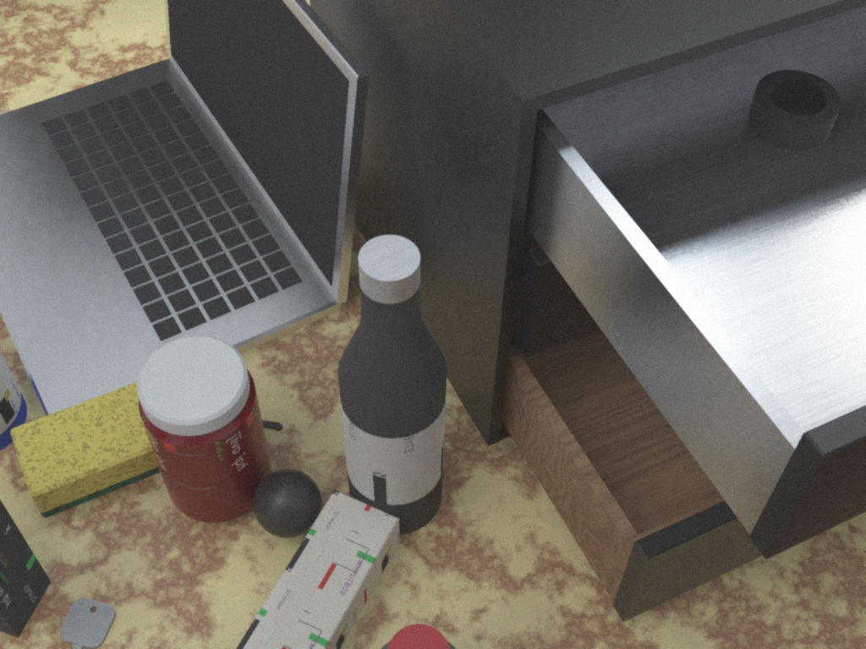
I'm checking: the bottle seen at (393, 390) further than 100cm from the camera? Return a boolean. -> False
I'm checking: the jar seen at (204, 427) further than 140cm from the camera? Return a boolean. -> False
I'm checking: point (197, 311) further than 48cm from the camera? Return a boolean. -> True
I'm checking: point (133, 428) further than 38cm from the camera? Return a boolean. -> True
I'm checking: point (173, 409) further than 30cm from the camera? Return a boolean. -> True
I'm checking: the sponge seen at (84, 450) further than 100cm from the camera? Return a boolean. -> False
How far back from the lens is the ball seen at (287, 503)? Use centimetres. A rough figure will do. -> Close to 65cm.
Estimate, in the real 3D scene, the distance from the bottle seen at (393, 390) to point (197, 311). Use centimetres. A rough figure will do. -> My estimate is 26cm.
